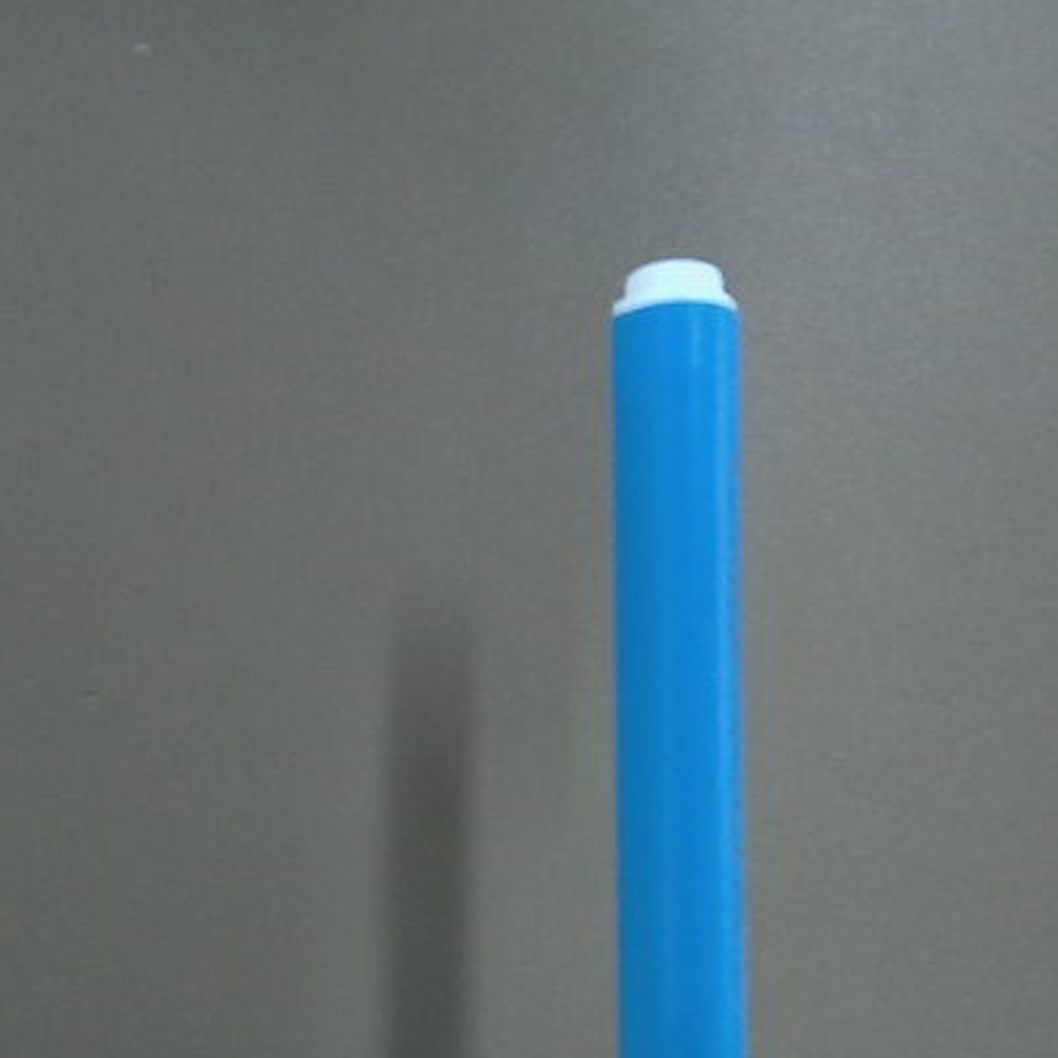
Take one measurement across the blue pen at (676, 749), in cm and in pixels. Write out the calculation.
Real size: about 1.3 cm
Endpoints: (620, 750), (740, 749)
Size in pixels = sqrt((740 - 620)^2 + (750 - 749)^2) = 120 px
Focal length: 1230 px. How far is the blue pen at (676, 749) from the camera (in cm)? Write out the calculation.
Depth = focal length * real size / size in pixels = 1230 * 1.3 / 120 = 13.3 cm
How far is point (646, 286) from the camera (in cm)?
13.1
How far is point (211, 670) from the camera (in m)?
0.233
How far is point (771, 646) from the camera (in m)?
0.241
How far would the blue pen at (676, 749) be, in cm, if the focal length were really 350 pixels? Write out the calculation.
Depth = focal length * real size / size in pixels = 350 * 1.3 / 120 = 3.8 cm
